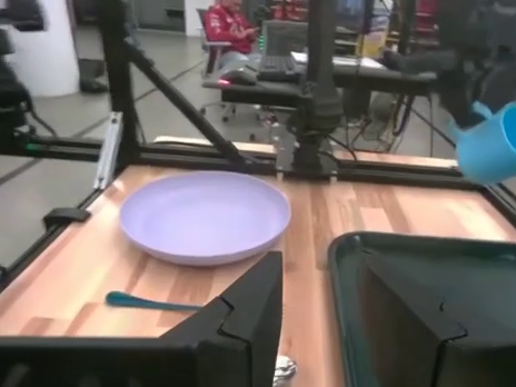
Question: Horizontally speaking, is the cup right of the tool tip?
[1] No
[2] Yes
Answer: [2]

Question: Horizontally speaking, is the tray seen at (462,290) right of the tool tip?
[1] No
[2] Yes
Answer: [2]

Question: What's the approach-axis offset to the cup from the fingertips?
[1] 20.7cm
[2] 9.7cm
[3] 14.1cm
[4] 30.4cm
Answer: [4]

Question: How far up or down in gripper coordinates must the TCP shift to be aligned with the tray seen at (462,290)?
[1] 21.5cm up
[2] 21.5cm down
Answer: [2]

